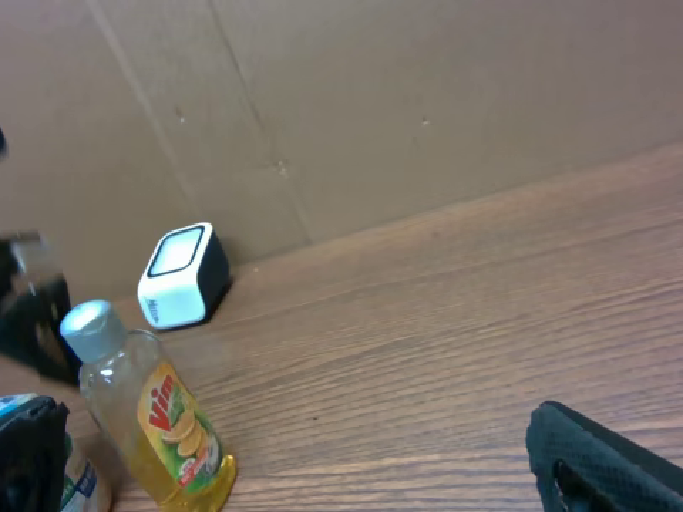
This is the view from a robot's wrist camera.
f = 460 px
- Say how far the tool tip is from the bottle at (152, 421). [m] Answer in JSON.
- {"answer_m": 0.220}
